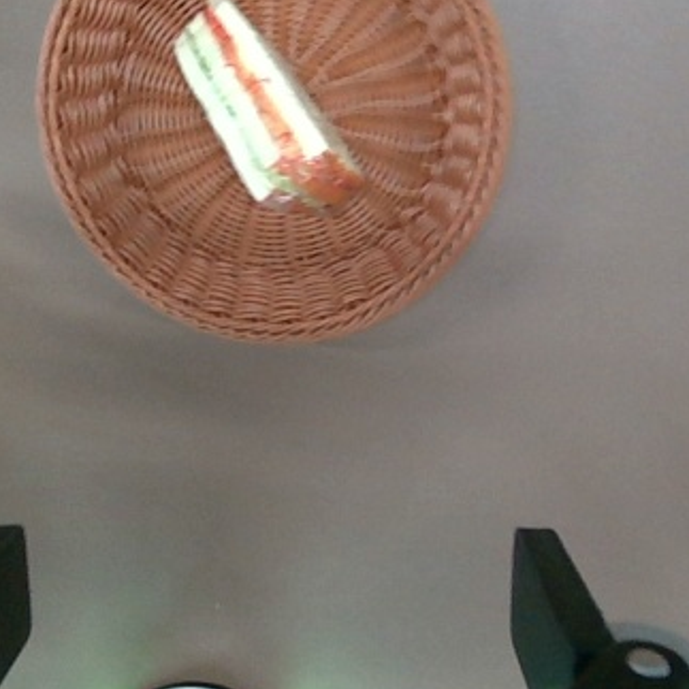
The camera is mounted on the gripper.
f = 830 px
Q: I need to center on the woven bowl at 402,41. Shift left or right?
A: right
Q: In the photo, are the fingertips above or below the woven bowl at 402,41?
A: below
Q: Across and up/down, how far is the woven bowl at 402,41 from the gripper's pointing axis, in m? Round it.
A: right by 0.06, then up by 0.14
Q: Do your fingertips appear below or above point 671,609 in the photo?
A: above
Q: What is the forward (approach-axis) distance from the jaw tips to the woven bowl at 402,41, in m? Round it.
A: 0.40
